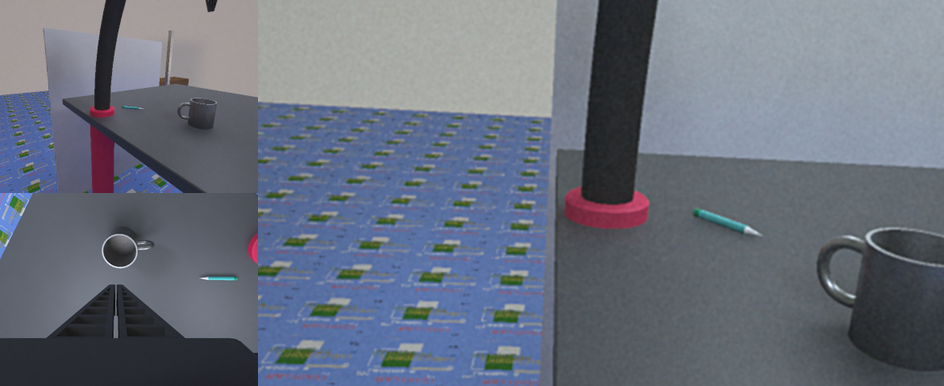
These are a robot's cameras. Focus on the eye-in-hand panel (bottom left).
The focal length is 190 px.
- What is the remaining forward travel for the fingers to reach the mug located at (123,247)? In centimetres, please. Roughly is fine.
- 32 centimetres
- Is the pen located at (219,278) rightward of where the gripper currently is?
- Yes
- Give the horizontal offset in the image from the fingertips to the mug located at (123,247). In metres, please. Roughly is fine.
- Right by 0.02 metres
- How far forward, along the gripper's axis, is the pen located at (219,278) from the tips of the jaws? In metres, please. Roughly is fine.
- 0.30 metres
